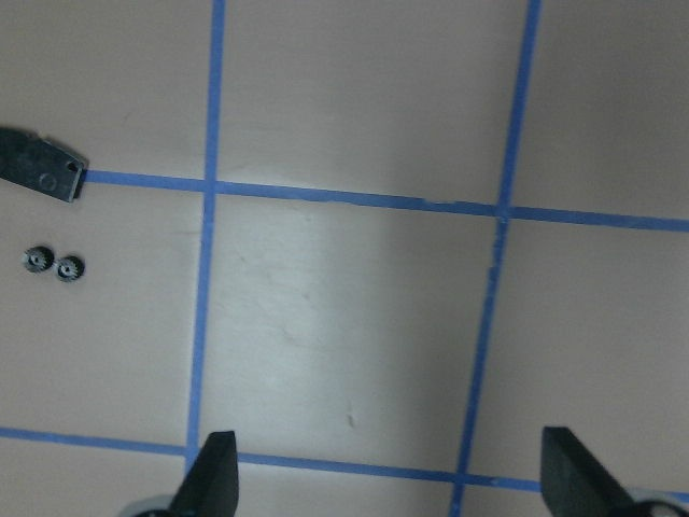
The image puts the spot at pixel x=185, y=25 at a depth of 39.0 cm.
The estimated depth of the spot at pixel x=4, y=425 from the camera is 44.8 cm.
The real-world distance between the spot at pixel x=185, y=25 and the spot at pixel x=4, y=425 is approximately 38.5 cm.
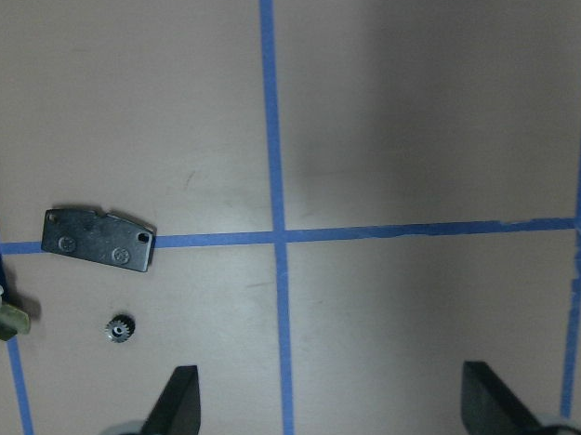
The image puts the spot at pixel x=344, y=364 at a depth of 37.2 cm.
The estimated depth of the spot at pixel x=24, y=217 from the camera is 35.8 cm.
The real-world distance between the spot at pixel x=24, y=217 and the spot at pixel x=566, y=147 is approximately 43.6 cm.
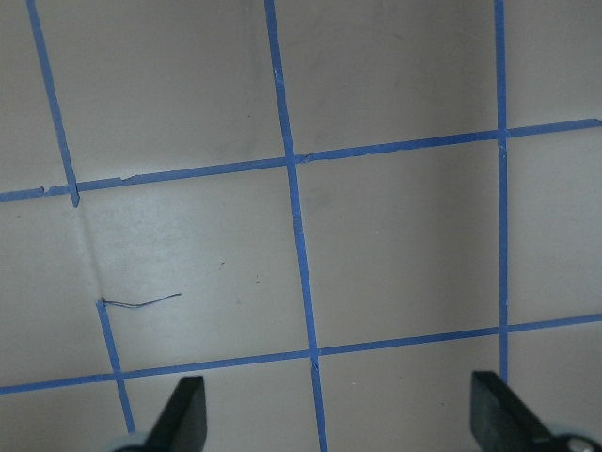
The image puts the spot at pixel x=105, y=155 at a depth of 48.4 cm.
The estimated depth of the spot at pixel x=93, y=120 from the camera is 47.5 cm.
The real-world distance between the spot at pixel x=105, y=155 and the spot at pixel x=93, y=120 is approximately 4.0 cm.
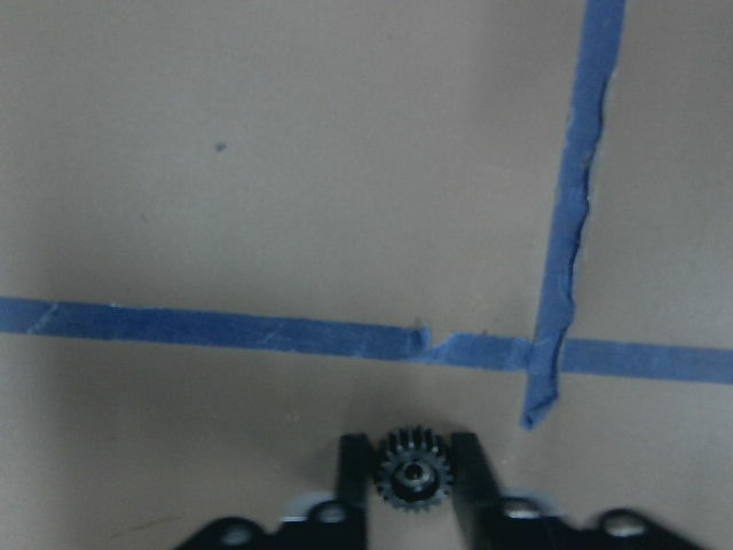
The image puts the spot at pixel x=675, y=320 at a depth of 14.6 cm.
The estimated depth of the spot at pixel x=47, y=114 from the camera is 13.6 cm.
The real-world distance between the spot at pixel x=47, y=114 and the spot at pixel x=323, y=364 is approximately 9.7 cm.
